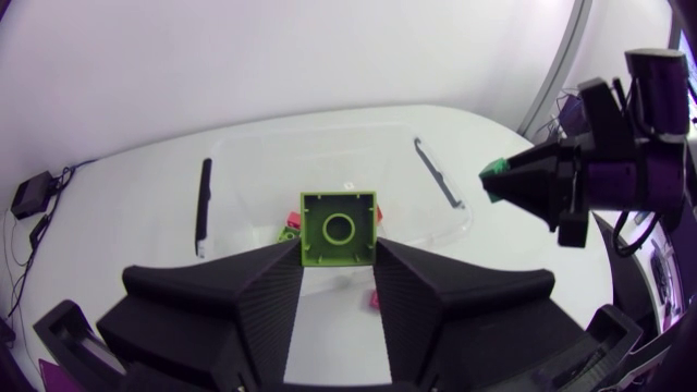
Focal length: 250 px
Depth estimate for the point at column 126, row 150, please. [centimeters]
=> ~49.2 centimeters
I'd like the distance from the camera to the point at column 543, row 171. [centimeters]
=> ~12.7 centimeters
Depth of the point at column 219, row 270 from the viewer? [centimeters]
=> ~5.4 centimeters
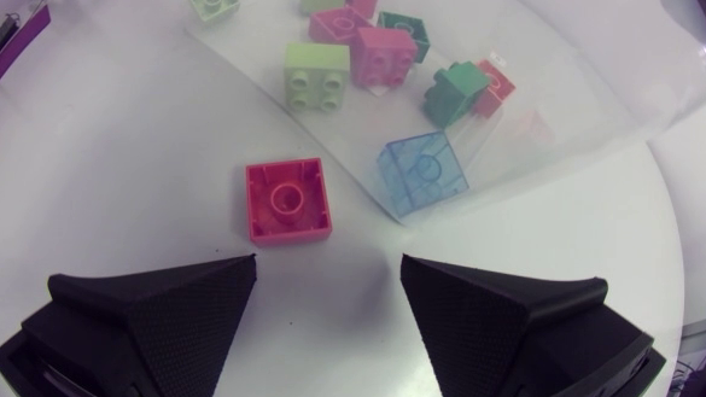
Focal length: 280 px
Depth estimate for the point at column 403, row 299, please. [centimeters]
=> ~12.2 centimeters
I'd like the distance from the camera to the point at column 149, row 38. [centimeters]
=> ~15.3 centimeters
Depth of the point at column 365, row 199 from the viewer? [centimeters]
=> ~13.6 centimeters
